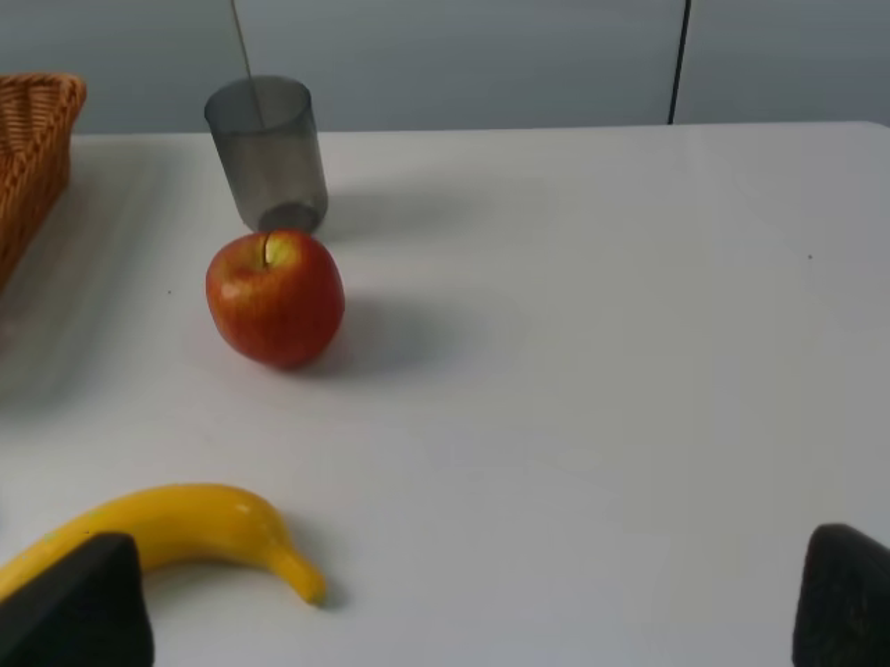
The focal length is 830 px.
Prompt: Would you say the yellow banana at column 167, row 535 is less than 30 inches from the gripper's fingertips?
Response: Yes.

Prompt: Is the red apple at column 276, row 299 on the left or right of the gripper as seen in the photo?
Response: left

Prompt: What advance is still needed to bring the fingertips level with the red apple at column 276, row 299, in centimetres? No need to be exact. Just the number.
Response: 34

